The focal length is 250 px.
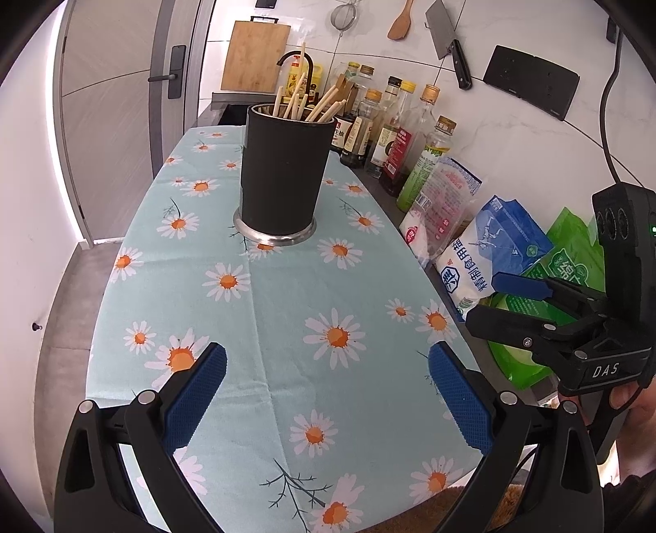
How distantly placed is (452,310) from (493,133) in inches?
11.92

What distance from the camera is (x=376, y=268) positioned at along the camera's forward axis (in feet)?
1.12

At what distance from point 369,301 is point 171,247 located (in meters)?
0.26

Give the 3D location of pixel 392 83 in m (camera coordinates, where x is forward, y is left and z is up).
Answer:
(0.453, -0.145, 0.445)

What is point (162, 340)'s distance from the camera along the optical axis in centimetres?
19.9

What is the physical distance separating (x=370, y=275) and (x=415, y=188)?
8.79 inches

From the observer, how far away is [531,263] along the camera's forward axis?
0.23 metres

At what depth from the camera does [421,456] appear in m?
0.18

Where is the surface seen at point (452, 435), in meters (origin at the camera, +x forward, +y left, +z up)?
(0.198, -0.126, -0.165)

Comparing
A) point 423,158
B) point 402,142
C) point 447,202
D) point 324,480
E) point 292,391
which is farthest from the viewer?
point 402,142

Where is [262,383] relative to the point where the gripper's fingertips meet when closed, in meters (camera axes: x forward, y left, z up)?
(0.071, 0.059, -0.061)

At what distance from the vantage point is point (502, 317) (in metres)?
0.11

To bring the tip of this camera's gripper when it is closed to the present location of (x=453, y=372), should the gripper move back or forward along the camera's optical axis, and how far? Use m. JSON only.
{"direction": "back", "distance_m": 0.046}

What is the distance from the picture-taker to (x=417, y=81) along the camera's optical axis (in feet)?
1.45

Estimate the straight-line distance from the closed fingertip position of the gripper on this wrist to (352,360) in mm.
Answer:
123

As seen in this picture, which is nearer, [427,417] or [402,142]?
[427,417]

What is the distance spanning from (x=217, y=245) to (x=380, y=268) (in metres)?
0.22

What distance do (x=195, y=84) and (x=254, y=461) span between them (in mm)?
1335

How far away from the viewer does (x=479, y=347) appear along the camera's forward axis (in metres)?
0.29

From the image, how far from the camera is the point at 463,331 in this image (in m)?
0.30

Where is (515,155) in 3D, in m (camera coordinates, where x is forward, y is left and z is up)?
(0.280, -0.286, 0.183)

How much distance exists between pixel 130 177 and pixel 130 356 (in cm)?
139.8

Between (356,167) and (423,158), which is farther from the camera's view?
(356,167)

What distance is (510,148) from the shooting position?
0.28 meters

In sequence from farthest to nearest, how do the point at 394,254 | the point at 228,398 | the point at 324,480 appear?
1. the point at 394,254
2. the point at 228,398
3. the point at 324,480

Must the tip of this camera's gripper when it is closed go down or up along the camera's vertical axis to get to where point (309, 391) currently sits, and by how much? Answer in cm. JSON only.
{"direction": "down", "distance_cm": 6.9}

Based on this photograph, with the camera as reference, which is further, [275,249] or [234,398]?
[275,249]
